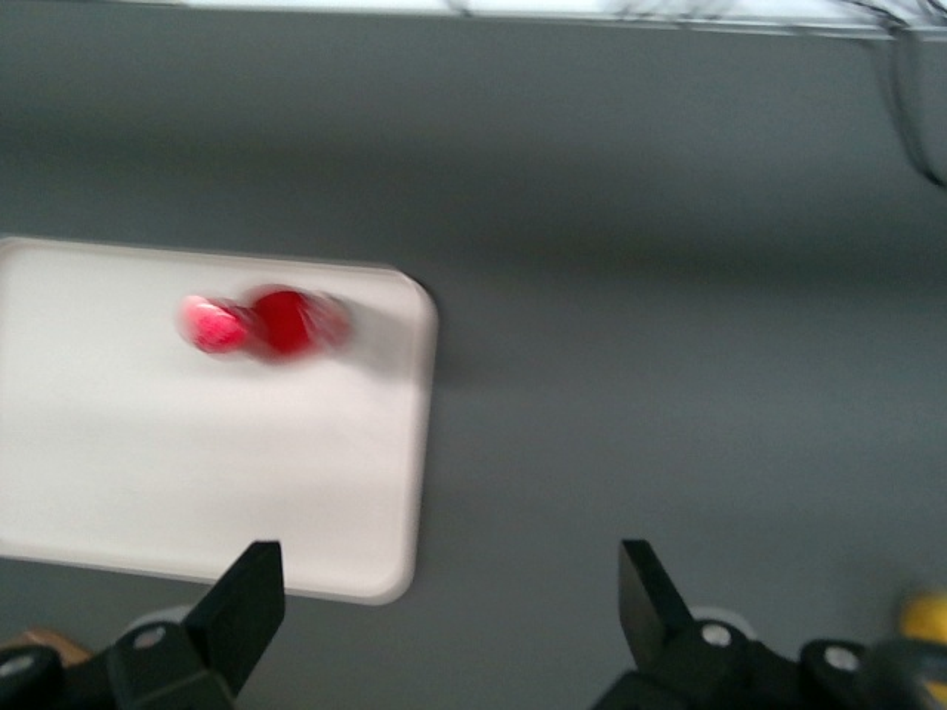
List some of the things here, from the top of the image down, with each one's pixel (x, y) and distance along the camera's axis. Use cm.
- red wrapped candy: [277, 321]; 39.1 cm
- white tray: [125, 445]; 46.8 cm

